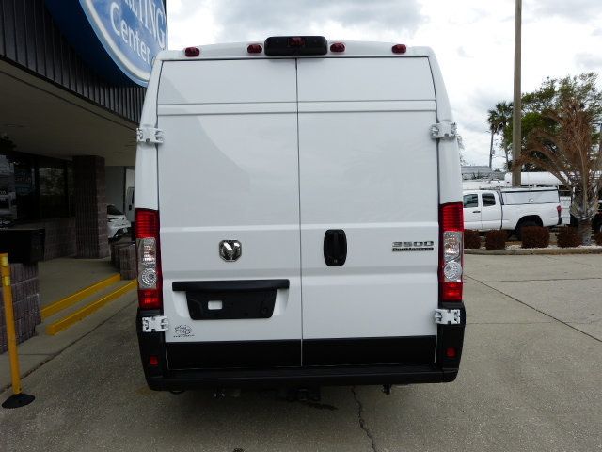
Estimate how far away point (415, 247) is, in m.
2.616
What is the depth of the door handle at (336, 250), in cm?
260.7
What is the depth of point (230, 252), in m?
2.595
